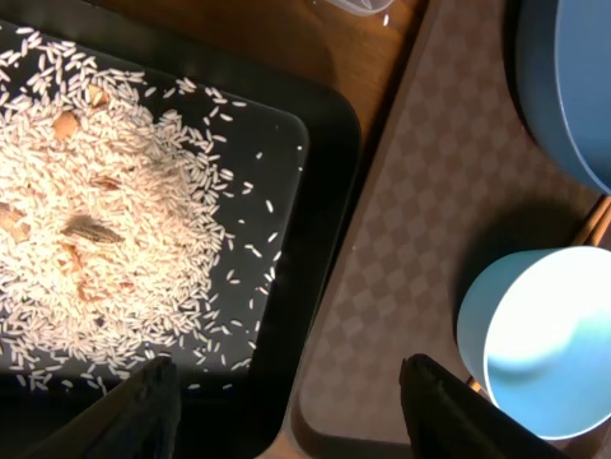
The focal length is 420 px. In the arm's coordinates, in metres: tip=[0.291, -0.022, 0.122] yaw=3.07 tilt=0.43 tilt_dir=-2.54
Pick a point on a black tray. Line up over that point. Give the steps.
Black tray: at (297, 126)
Going straight down, the gripper lands at: (202, 249)
Offset right in the picture ~ 0.051 m
Offset up in the picture ~ 0.063 m
Picture right, in the arm's axes = (cos(yaw), sin(yaw)) = (cos(3.07), sin(3.07)) = (-0.997, 0.072)
Picture up, in the arm's axes = (-sin(yaw), cos(yaw)) = (-0.072, -0.997)
Move = offset right * picture right + offset up * picture up = 0.051 * (-0.997, 0.072) + 0.063 * (-0.072, -0.997) = (-0.055, -0.059) m
Goal = tip + move = (0.291, -0.022) + (-0.055, -0.059) = (0.236, -0.081) m
Distance to move = sqrt((-0.055)**2 + (-0.059)**2) = 0.081 m
Lined up before the move (within 0.02 m)? 0.081 >= 0.02, so no
